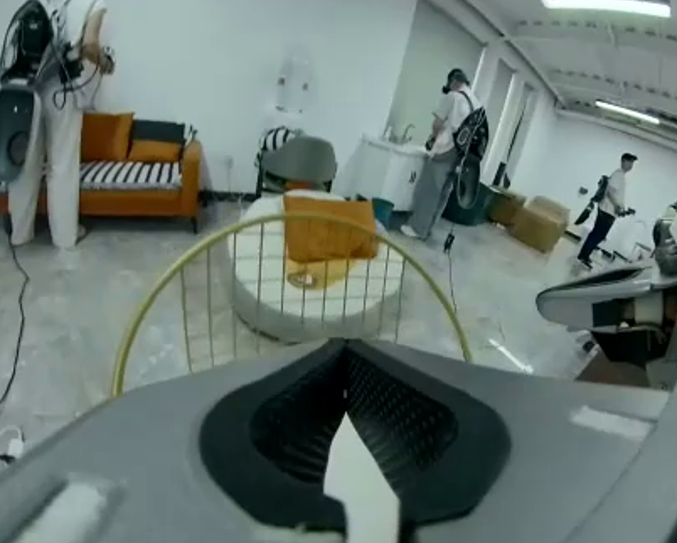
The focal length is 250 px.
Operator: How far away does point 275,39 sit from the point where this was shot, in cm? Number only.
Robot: 145.9
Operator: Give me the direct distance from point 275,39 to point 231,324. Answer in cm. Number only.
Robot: 207.0
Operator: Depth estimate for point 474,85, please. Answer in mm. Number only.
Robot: 2664
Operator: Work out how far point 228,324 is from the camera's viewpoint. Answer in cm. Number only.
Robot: 110.7
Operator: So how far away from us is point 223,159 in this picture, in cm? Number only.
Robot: 188.9
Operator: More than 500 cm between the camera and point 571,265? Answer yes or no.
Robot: no
